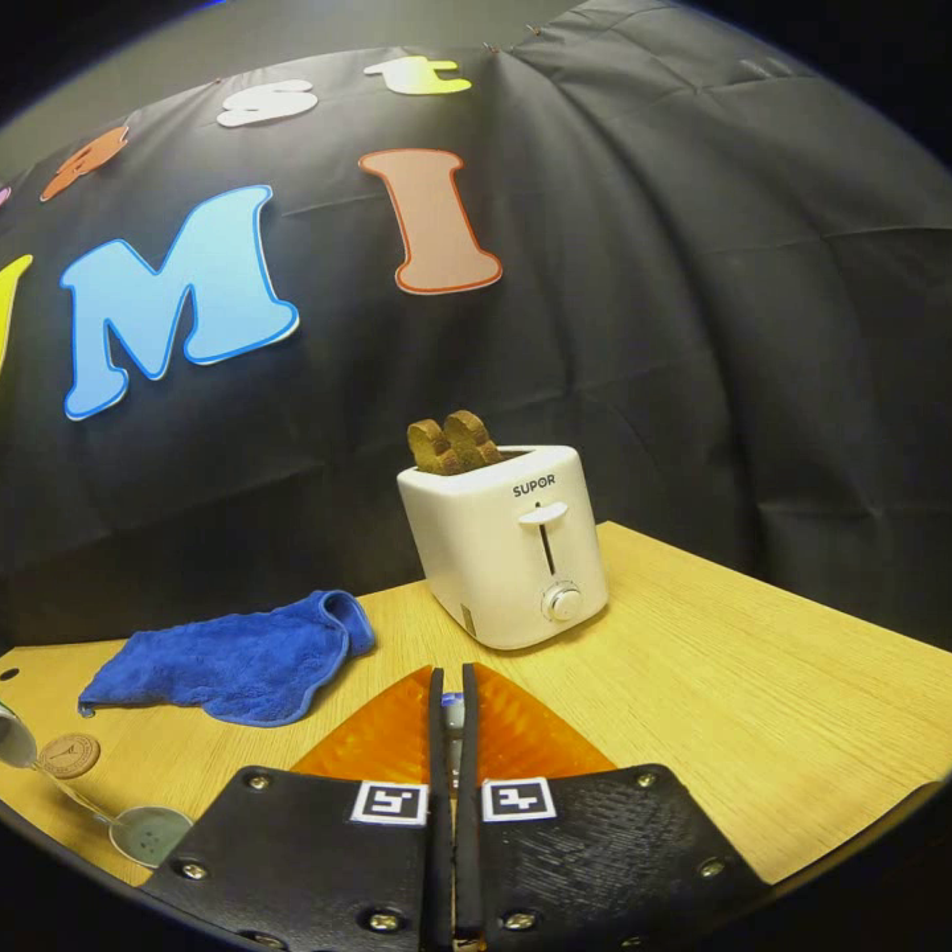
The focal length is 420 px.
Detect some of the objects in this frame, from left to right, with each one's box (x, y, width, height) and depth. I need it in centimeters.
blue cloth: [79, 590, 295, 137], 33.3 cm
white toaster: [398, 446, 210, 203], 29.4 cm

